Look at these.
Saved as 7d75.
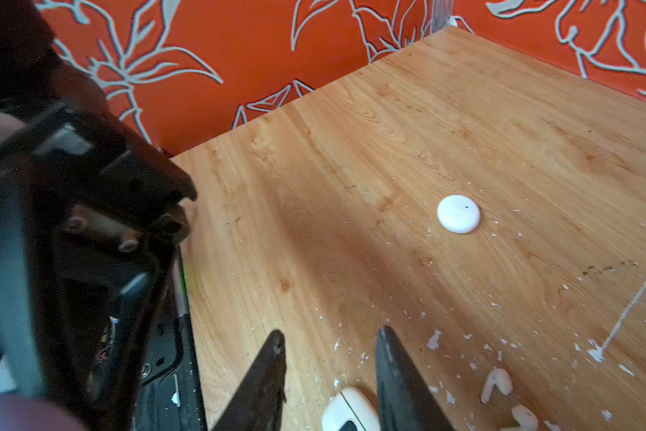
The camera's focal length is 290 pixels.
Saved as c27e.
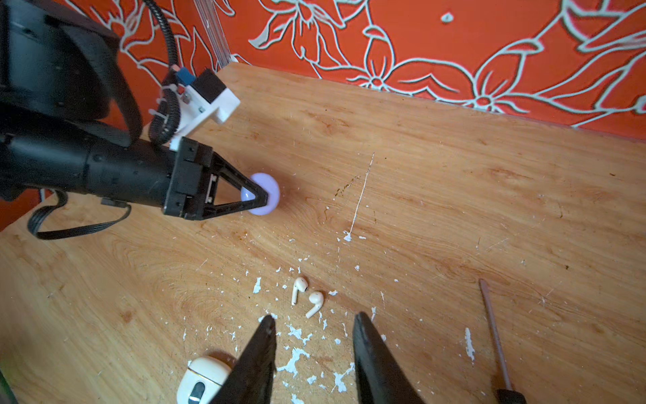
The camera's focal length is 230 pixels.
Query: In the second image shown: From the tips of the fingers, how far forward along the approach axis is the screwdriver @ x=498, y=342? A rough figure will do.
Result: 9 centimeters along the approach axis.
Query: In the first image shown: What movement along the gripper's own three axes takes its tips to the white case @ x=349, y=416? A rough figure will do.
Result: Go 2 centimeters to the right, 19 centimeters down and 7 centimeters forward.
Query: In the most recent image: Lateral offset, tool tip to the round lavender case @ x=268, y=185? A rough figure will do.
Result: Best guess: 6 centimeters to the left.
